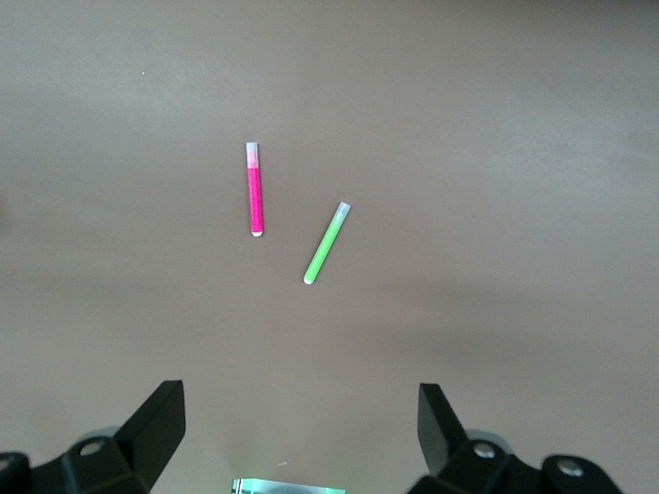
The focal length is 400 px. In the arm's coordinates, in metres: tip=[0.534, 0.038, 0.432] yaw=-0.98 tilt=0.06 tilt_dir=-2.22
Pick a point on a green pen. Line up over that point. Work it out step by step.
Green pen: at (333, 231)
Spot straight below the gripper: (316, 238)
Error right in the picture ~ 0.025 m
Error up in the picture ~ 0.012 m
Picture right, in the arm's axes = (cos(yaw), sin(yaw)) = (cos(-0.98), sin(-0.98)) = (0.557, -0.830)
Picture up, in the arm's axes = (-sin(yaw), cos(yaw)) = (0.830, 0.557)
Move = error right * picture right + error up * picture up = 0.025 * (0.557, -0.830) + 0.012 * (0.830, 0.557) = (0.024, -0.014) m
Target = tip + move = (0.534, 0.038) + (0.024, -0.014) = (0.558, 0.024) m
Length of the move = sqrt(0.024**2 + (-0.014)**2) = 0.028 m
Lined up to begin with (within 0.02 m)? 0.028 >= 0.02, so no
